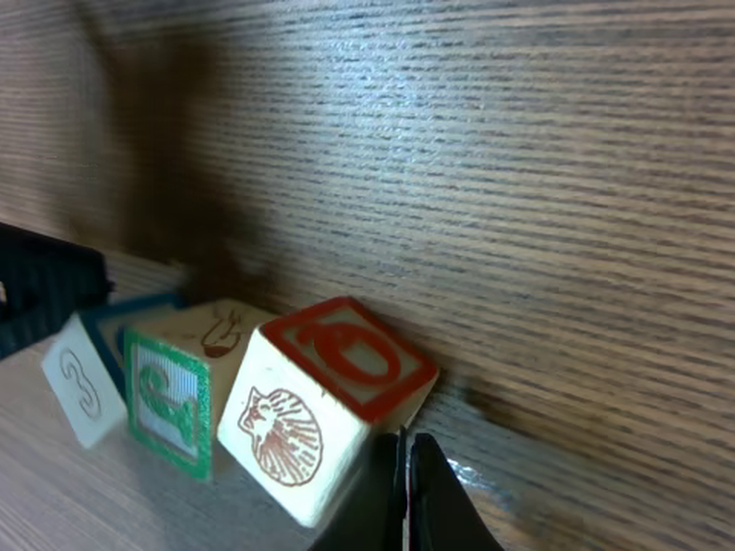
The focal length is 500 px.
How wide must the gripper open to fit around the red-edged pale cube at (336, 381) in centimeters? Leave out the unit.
4.0
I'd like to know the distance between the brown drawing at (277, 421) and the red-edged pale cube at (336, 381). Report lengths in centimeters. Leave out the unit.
1.4
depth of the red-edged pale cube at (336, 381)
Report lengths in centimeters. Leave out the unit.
9.2
